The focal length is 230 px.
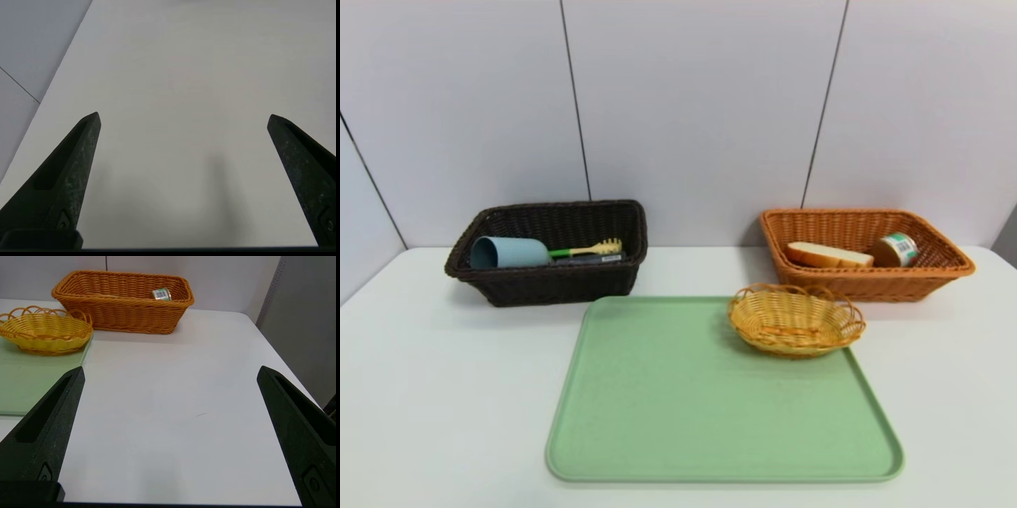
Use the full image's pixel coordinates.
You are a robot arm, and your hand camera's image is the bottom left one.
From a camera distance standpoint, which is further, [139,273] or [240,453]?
[139,273]

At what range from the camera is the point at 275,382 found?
106mm

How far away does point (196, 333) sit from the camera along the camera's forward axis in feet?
1.799

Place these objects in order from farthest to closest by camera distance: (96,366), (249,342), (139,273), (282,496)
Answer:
1. (139,273)
2. (249,342)
3. (96,366)
4. (282,496)

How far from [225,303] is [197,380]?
0.354m

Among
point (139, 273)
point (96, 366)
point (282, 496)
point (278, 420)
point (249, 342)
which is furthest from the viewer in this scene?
point (139, 273)

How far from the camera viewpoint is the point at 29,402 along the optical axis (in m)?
0.318

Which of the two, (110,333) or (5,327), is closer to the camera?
(5,327)

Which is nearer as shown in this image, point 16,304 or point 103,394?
point 103,394

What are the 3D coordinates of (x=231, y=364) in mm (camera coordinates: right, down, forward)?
(124, -35, 458)

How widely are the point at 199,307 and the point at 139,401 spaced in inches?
16.46

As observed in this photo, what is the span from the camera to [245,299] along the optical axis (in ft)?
2.144

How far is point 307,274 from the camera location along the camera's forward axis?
0.798m

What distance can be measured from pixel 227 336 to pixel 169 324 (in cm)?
14.6

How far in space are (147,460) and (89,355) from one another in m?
0.249

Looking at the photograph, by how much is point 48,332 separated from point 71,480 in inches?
12.69

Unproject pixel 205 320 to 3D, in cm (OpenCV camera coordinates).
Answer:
(9.8, -16.4, 61.3)

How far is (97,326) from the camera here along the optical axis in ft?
1.642

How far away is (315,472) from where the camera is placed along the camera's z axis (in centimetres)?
7.6

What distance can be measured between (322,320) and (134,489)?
85.5cm

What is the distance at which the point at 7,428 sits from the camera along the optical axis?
0.280m

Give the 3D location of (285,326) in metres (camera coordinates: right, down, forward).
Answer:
(0.459, -0.217, 0.922)

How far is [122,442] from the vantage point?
0.287m
